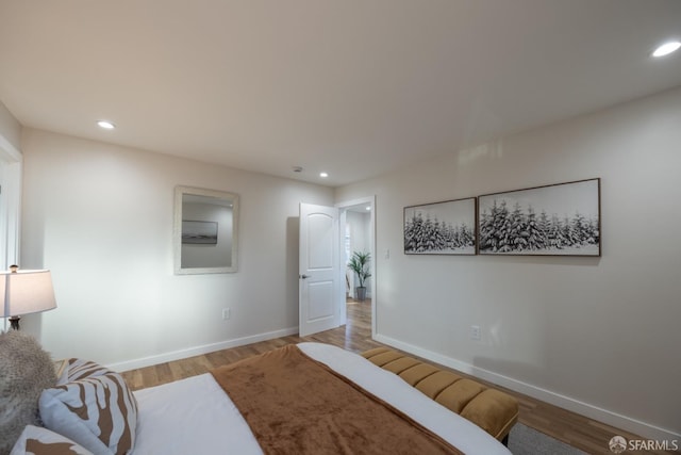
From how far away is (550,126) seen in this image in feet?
8.18

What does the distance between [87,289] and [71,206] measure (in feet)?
2.76

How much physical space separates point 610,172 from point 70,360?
371 cm

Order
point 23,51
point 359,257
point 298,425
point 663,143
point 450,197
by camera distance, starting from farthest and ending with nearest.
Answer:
point 359,257 > point 450,197 > point 663,143 > point 23,51 > point 298,425

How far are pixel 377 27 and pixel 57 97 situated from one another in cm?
237

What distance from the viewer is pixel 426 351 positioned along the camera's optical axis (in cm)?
340

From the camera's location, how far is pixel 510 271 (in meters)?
2.71

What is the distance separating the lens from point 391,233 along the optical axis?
156 inches

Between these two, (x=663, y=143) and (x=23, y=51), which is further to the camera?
(x=663, y=143)

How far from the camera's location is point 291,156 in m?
3.35

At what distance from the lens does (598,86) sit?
1925mm

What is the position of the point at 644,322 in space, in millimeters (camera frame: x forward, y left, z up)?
(2021, -2184, -681)

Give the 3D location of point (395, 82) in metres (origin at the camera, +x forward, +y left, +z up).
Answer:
(1.89, -0.37, 0.97)

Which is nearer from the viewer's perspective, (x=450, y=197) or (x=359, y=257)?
(x=450, y=197)

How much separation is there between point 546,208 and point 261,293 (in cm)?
354

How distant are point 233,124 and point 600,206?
3118 mm

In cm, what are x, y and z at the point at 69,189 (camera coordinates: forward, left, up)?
(278, 267, 38)

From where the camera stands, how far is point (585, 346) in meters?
2.25

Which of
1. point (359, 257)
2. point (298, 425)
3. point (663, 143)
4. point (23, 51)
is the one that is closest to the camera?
point (298, 425)

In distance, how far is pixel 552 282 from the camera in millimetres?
2443

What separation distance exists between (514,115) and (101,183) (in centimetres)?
402

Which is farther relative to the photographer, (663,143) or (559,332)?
(559,332)

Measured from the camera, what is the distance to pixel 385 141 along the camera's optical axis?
2.89m
